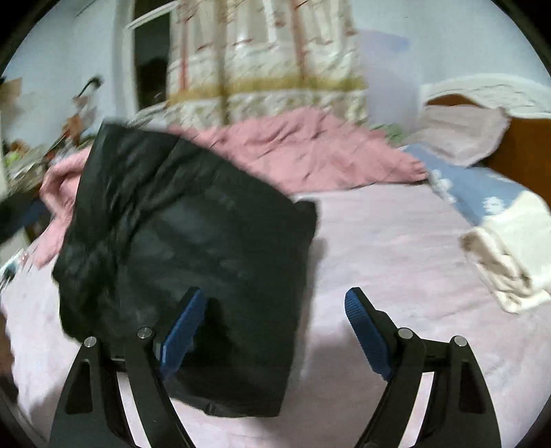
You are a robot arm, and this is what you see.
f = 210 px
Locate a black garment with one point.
(179, 241)

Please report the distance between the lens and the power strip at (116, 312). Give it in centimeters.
I can't see the power strip here.

